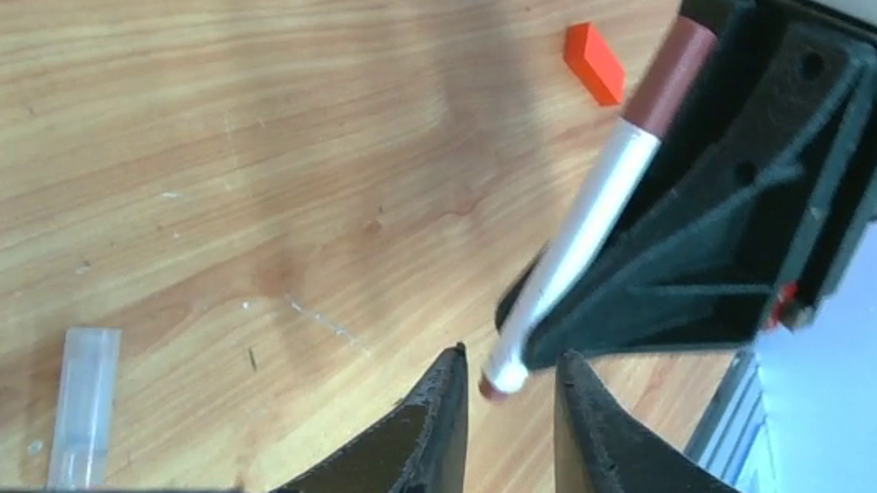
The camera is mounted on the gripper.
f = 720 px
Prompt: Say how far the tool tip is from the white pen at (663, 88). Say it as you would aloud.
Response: Ten centimetres

